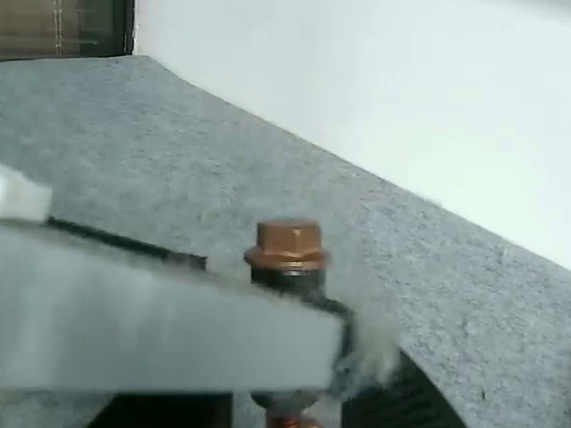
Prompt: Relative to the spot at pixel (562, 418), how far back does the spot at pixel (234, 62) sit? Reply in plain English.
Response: The difference in camera distance, the spot at pixel (234, 62) minus the spot at pixel (562, 418), is 0.341m.

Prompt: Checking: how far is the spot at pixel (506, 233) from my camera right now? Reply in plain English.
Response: The distance from the camera to the spot at pixel (506, 233) is 0.450m.

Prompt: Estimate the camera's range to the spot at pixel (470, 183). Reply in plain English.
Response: The range from the camera to the spot at pixel (470, 183) is 0.459m.

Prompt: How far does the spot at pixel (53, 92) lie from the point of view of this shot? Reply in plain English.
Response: The depth of the spot at pixel (53, 92) is 0.551m.

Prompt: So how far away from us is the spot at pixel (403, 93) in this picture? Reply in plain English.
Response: The distance between the lens and the spot at pixel (403, 93) is 0.477m.

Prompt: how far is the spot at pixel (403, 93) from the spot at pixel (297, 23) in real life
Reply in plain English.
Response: The spot at pixel (297, 23) and the spot at pixel (403, 93) are 0.152m apart.

